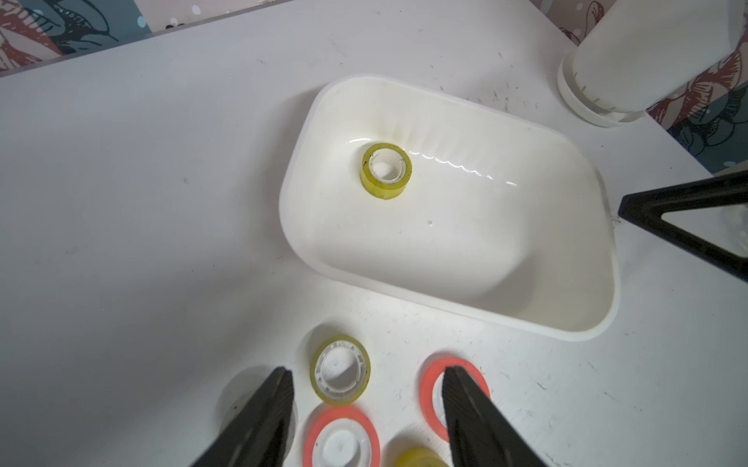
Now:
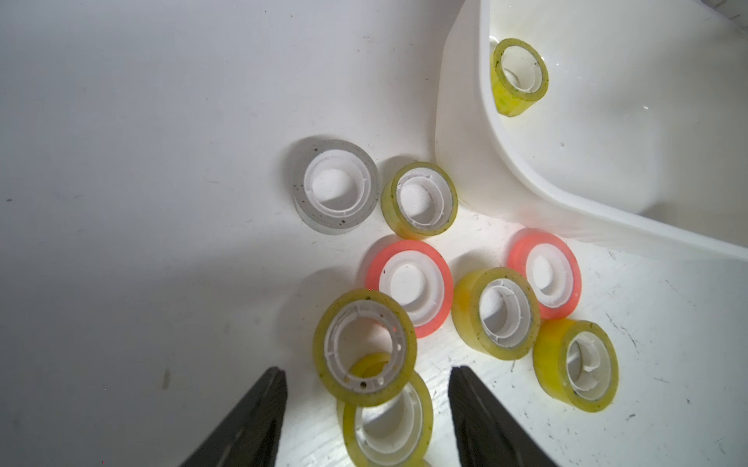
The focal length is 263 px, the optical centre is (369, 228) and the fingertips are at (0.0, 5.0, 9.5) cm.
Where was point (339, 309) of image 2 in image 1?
out of view
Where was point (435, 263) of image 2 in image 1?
[363, 427]
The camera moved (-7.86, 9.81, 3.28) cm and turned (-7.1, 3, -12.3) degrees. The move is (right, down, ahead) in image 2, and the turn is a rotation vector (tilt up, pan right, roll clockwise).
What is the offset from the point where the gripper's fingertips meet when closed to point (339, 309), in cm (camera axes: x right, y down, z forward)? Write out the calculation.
Match in image 1: out of view, so can't triangulate
Depth by eye ≈ 12.7 cm
Right of the camera ≈ -1.4 cm
Down from the camera ≈ 3.7 cm
Offset = (right, down, depth) - fingertips = (-1.4, 3.7, 12.7) - (0.0, 5.0, 9.5) = (-1.4, -1.3, 3.2) cm
Would the fingertips close on that exact spot? no
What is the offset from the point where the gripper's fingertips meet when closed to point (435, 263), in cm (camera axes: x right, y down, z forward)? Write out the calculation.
Match in image 1: (363, 427)
Lens distortion: small
With the camera's turn undone = (363, 427) rotated by (7.1, -3, 12.3) degrees = (314, 375)
Shift in x = 314 - 435 = -121 px
Pixels from centre = 314 - 369 = -55 px
Depth = (focal length · move right - pixels from centre · move ahead) / shift = (263 · (-7.86) - (-55) · 3.28) / (-121) = (-2067.18 - (-180.4)) / (-121) = -1886.78 / (-121) = 15.6 cm
Right of the camera ≈ 3.9 cm
Down from the camera ≈ 1.9 cm
Offset = (right, down, depth) - fingertips = (3.9, 1.9, 15.6) - (0.0, 5.0, 9.5) = (3.9, -3.1, 6.1) cm
Would the fingertips close on that exact spot? no
